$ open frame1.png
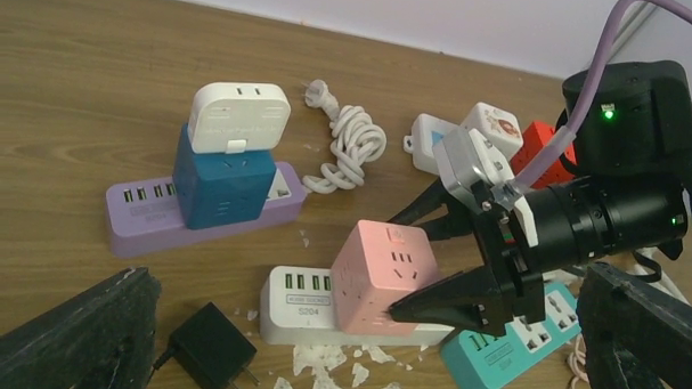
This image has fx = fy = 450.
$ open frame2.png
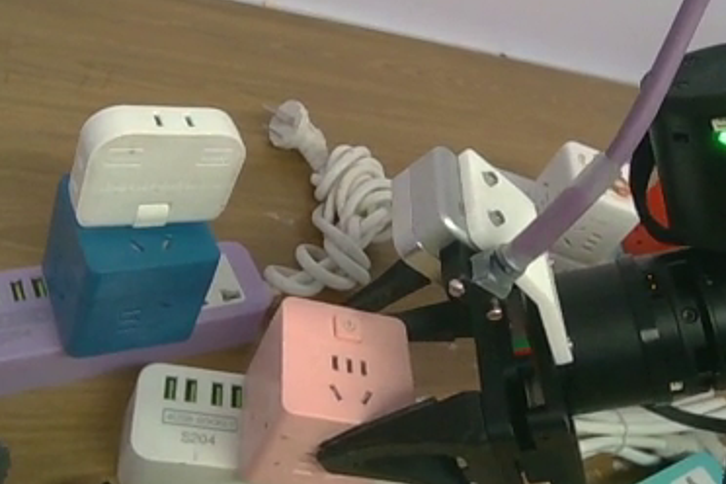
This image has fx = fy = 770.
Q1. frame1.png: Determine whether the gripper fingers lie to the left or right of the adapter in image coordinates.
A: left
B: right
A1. B

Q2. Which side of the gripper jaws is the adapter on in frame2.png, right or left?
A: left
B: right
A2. A

